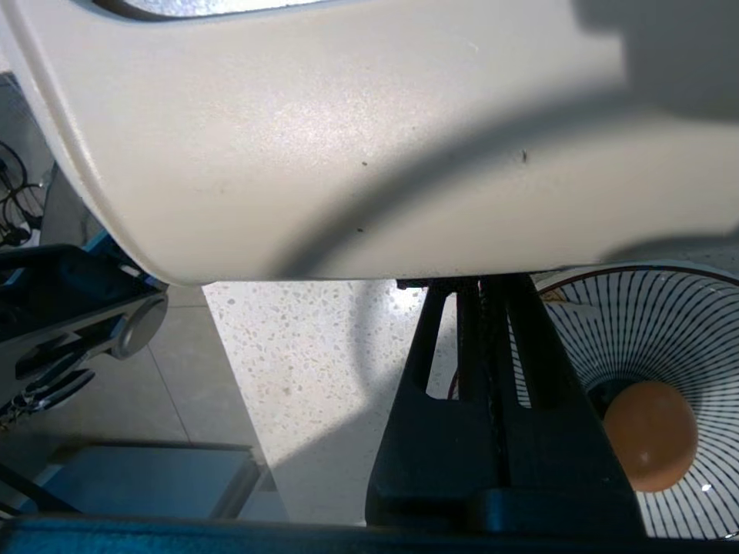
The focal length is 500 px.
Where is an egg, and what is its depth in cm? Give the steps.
Position in the image: (651, 425)
Opposite edges: (630, 385), (678, 480)
Size in pixels = √((678 - 630)² + (480 - 385)²) = 106 px
Actual size ≈ 4.4 cm
Distance = focal length · actual size / size in pixels = 500 · 4.4 / 106 = 20.8 cm
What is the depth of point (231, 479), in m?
1.684
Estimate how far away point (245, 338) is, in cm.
29.8
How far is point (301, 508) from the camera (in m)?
0.368
